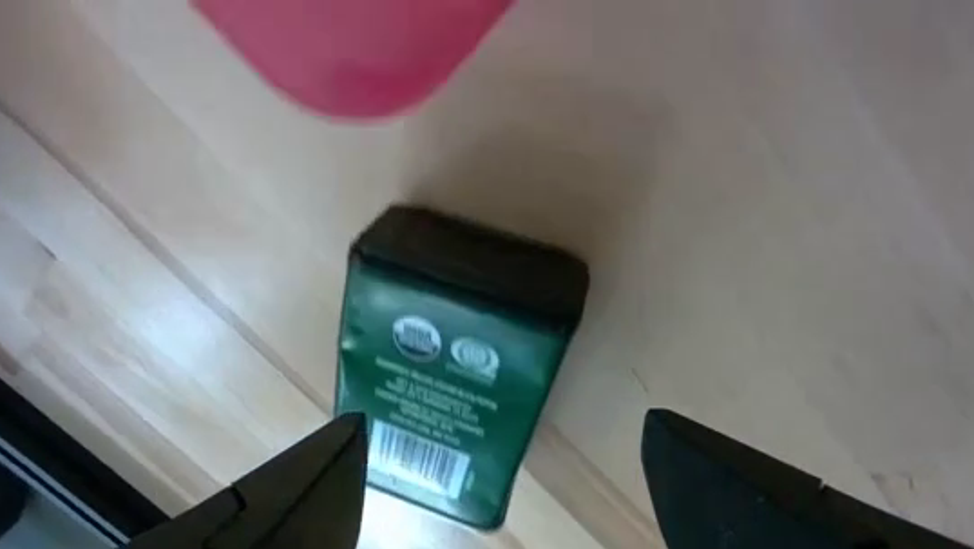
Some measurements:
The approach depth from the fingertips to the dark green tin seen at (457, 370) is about 4.0 cm.
